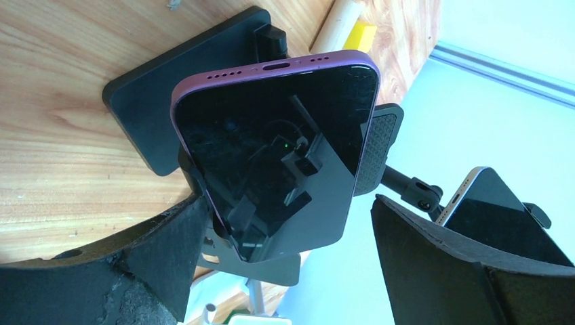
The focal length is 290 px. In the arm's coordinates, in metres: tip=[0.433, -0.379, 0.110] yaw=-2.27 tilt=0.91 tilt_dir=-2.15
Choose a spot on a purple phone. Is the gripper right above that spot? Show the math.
Purple phone: pixel (270, 118)
Spot straight below the gripper: (290, 199)
Offset right in the image: about -0.009 m
Offset up in the image: about 0.054 m
Image right, in the arm's axes = (cos(yaw), sin(yaw)) = (cos(-2.27), sin(-2.27)) = (-0.644, -0.765)
Image up, in the arm's axes = (-sin(yaw), cos(yaw)) = (0.765, -0.644)
Move = offset right * image right + offset up * image up = -0.009 * (-0.644, -0.765) + 0.054 * (0.765, -0.644) = (0.047, -0.028) m
New position = tip + move = (0.433, -0.379) + (0.047, -0.028) = (0.480, -0.407) m
Distance to move = sqrt(0.047^2 + (-0.028)^2) = 0.055 m
Lined up (within 0.02 m)? 0.055 >= 0.02, so no
